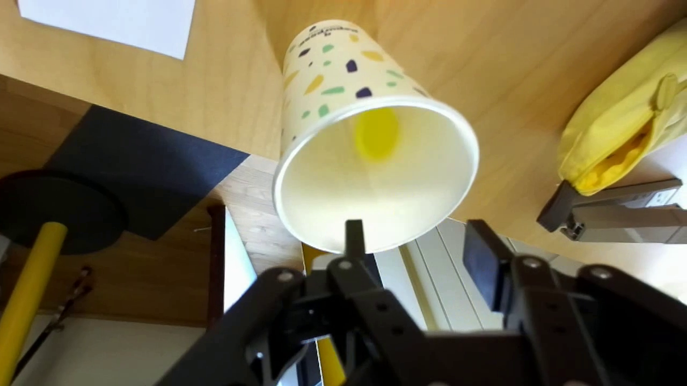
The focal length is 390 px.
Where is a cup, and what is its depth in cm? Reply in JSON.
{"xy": [378, 166], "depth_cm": 22.0}
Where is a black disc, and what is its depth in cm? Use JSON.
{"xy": [46, 196], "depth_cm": 115.4}
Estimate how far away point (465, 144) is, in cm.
16.6
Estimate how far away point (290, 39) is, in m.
0.23
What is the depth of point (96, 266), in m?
1.49
